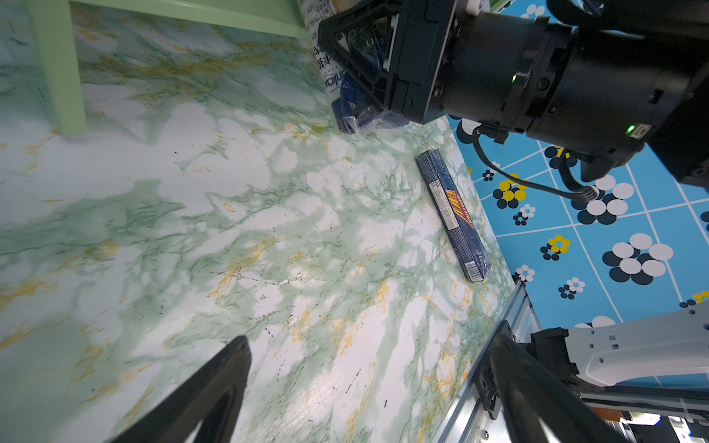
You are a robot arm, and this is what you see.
Can you tell me which is farther away, the spot at pixel <623, 302> or the spot at pixel <85, 150>? -> The spot at pixel <623, 302> lies farther out.
So how far is the spot at pixel <394, 313> from the spot at pixel <623, 302> in centimetres? -> It comes to 63.3 cm.
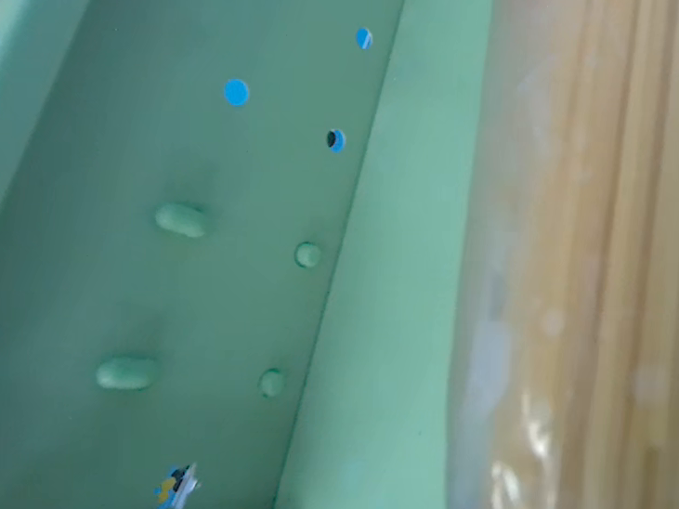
Can you tell me which is farther away, the spot at pixel <569, 449> or the spot at pixel <41, 234>? -> The spot at pixel <41, 234> lies farther out.
So how far is the spot at pixel <41, 234> from the spot at pixel <9, 13> in centimetres? -> It comes to 3.6 cm.
